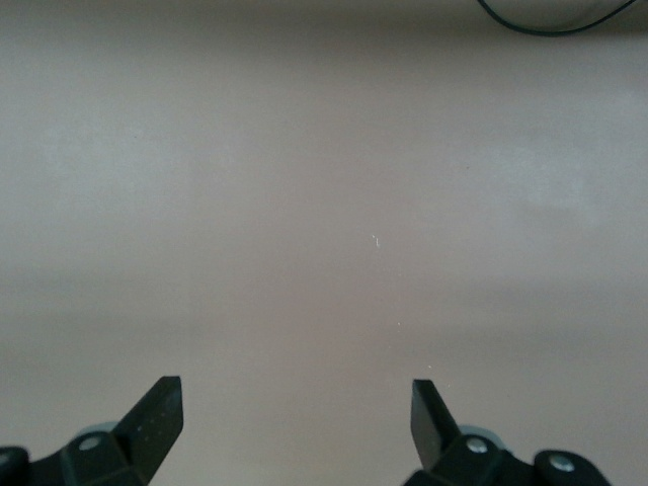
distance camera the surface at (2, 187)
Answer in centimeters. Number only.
54.2
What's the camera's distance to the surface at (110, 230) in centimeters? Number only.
54.9
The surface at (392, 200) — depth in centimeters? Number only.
54.9
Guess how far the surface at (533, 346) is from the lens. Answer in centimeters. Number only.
57.1
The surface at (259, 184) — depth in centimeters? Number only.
54.6
